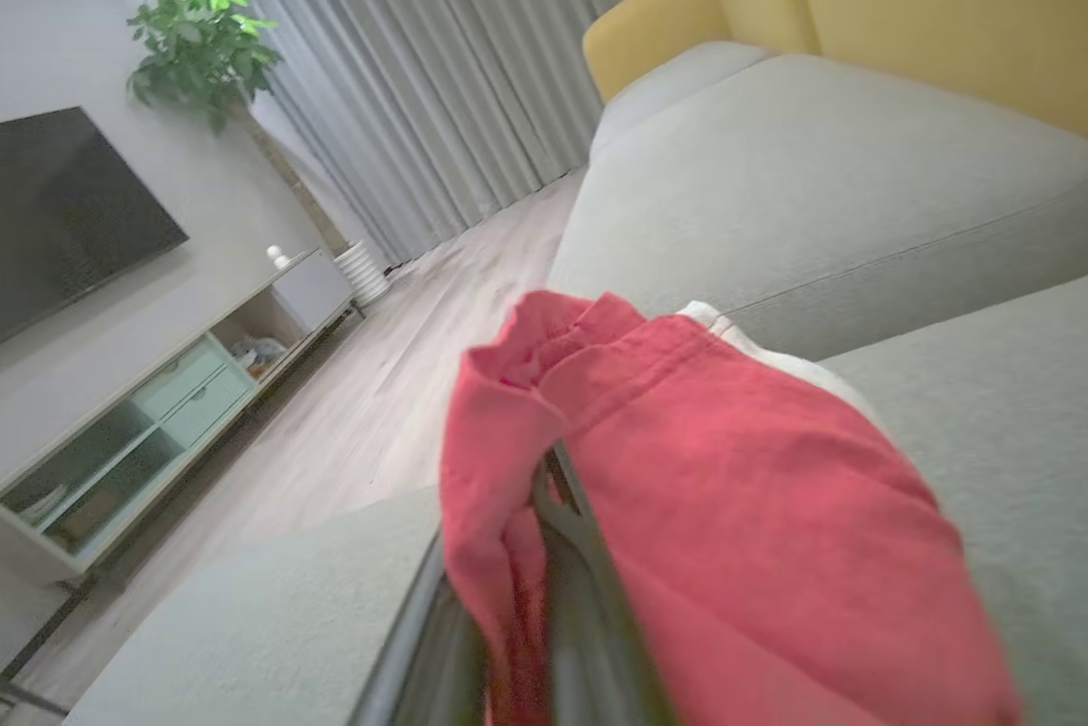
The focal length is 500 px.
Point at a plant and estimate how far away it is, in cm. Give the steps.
Location: (201, 72)
Edges: (139, 65), (273, 65)
Span in the image = 273 - 139 = 134 px
Real span ≈ 65.8 cm
Distance = focal length · real span / span in the image = 500 · 65.8 / 134 = 245.5 cm
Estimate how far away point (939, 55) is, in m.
0.61
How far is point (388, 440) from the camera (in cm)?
145.2
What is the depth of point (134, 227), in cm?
220.6
